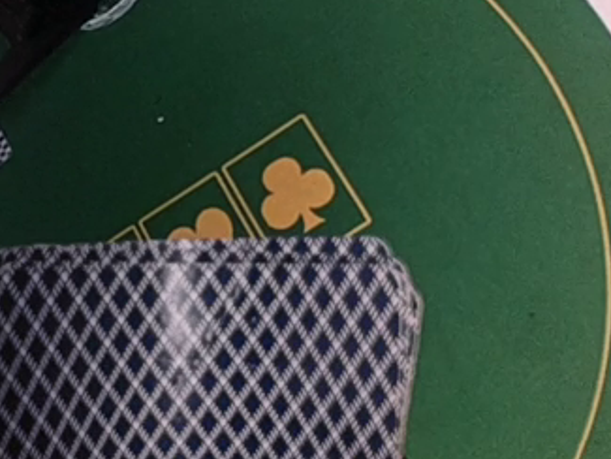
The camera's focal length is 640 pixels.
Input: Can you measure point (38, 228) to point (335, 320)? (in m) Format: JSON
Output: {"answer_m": 0.246}
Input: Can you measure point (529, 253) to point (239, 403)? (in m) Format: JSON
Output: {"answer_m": 0.200}
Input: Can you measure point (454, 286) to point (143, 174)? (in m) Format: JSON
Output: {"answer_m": 0.145}
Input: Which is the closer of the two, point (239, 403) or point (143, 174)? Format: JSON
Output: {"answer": "point (239, 403)"}
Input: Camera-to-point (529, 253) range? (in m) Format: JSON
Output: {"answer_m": 0.251}
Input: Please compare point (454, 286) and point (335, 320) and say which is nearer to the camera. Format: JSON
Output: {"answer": "point (335, 320)"}
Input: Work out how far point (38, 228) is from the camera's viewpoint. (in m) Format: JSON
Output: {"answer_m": 0.290}
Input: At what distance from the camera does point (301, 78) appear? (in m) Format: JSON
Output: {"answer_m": 0.274}
